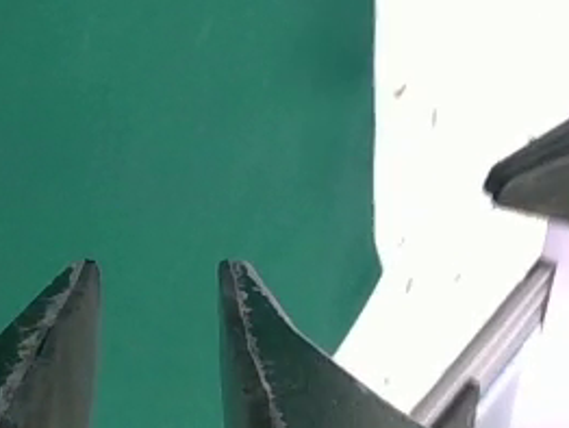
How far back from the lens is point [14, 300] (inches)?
10.2

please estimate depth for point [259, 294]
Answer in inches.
4.8

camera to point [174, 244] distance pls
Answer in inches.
12.7

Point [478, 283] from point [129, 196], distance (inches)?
18.7

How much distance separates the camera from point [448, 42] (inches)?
19.4

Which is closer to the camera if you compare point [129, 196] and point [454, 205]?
point [129, 196]

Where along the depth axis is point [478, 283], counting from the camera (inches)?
28.0

